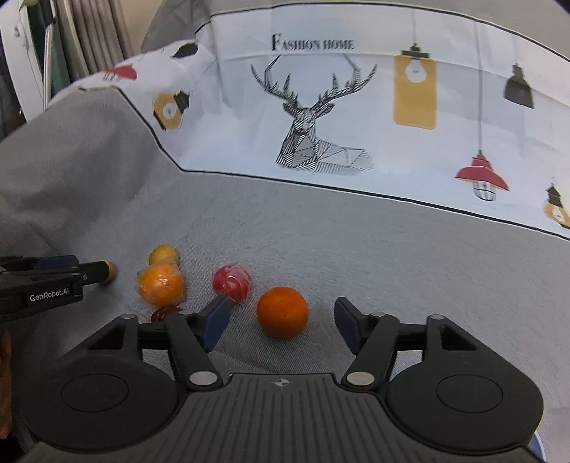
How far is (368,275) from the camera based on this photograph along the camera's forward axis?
21.5cm

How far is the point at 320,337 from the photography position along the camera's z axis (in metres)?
0.18

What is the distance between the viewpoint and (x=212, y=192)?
318 mm

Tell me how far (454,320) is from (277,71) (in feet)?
1.32

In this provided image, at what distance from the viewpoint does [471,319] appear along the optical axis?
0.17 metres

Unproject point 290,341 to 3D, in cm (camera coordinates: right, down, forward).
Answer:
(0.6, 7.4, 18.5)

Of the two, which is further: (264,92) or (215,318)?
(264,92)

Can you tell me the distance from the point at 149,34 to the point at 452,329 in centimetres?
75.4

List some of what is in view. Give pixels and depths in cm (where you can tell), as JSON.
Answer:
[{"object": "blue plate", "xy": [537, 450]}, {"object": "white printed sheet", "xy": [356, 106], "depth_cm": 33.0}, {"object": "orange tangerine", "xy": [283, 312], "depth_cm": 17.7}, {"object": "red wrapped fruit", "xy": [232, 282], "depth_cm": 19.8}, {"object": "yellow fruit", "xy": [163, 255], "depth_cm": 22.4}, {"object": "dark red fruit", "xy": [164, 313]}]

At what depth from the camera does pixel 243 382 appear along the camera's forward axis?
0.06 meters

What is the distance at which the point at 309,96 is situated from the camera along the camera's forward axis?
1.169 feet

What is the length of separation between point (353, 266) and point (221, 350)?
5.05 inches

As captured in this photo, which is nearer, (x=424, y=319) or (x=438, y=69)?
(x=424, y=319)

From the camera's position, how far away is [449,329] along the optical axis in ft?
0.25

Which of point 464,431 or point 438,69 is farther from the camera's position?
point 438,69

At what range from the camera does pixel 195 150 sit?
37.6 centimetres

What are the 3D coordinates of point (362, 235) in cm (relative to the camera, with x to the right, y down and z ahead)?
(7.6, -0.3, 24.5)

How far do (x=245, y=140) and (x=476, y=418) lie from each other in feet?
1.33
